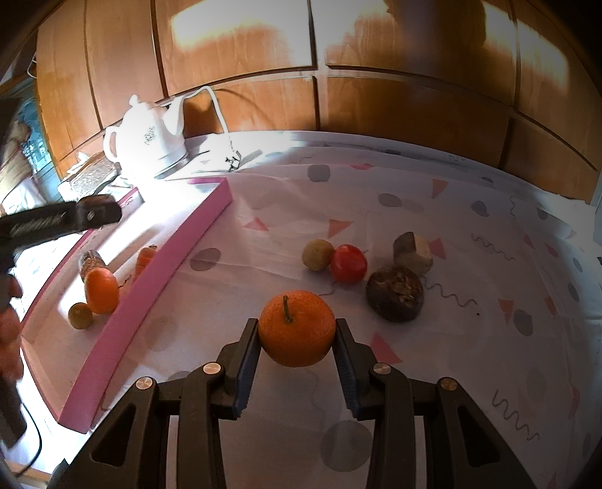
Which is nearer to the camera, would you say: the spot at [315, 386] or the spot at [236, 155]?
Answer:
spot at [315, 386]
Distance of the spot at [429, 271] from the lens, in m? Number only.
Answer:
0.180
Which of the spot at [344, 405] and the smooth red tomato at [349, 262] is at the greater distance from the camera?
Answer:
smooth red tomato at [349, 262]
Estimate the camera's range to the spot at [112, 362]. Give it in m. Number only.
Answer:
0.120
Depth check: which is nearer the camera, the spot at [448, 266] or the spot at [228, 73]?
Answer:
spot at [448, 266]
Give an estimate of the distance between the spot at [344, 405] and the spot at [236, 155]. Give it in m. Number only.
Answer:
0.368
